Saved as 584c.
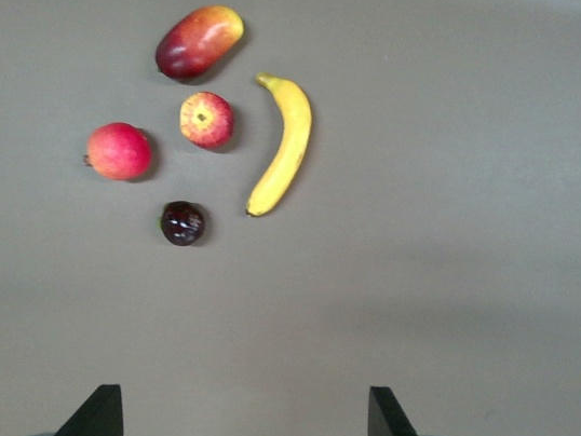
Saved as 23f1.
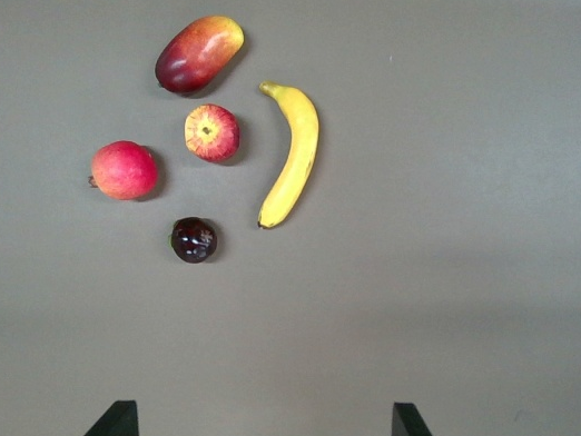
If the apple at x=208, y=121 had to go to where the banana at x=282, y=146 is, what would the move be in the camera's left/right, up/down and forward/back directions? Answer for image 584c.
right: 9.3 centimeters; down: 2.4 centimeters; forward: 3.0 centimeters

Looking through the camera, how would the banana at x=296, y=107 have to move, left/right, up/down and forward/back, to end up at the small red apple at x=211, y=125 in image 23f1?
left: 10.4 centimeters; down: 3.1 centimeters; back: 2.1 centimeters

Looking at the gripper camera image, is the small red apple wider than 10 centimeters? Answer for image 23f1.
no

